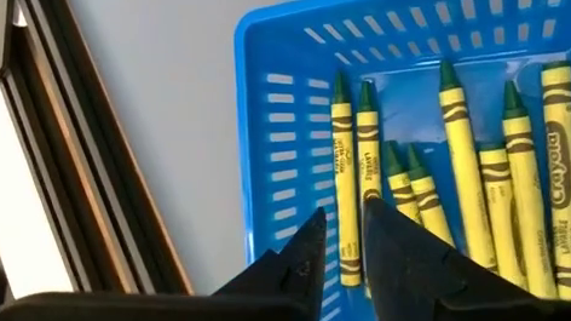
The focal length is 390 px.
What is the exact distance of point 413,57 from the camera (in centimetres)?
14.8

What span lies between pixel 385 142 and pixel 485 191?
0.042 metres

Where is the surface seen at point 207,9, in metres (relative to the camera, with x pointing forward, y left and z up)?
(0.208, 0.041, 0.081)

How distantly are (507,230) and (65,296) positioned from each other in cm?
13.4

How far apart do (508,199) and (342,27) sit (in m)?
0.080

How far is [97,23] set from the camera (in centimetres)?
25.4

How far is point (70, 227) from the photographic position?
0.263 m

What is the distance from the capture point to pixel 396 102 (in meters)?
0.158

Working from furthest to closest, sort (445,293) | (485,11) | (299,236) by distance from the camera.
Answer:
(485,11)
(299,236)
(445,293)

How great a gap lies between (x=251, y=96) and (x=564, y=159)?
0.103 metres

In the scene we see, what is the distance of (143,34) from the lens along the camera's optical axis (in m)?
0.233

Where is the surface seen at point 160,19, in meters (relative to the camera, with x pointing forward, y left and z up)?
(0.225, 0.072, 0.081)

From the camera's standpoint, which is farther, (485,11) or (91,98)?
(91,98)

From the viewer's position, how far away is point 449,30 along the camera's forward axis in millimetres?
124

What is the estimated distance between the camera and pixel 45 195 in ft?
0.888

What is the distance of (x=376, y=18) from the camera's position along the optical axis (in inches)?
4.64

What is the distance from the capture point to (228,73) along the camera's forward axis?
204 millimetres

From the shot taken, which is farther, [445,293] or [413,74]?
[413,74]

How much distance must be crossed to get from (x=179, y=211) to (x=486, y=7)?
0.611ft

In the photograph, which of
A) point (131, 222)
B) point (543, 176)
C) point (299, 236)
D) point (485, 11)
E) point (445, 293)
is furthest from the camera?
point (131, 222)

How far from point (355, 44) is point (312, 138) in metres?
0.042

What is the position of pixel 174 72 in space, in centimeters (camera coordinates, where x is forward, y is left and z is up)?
(22.4, 6.3, 5.0)
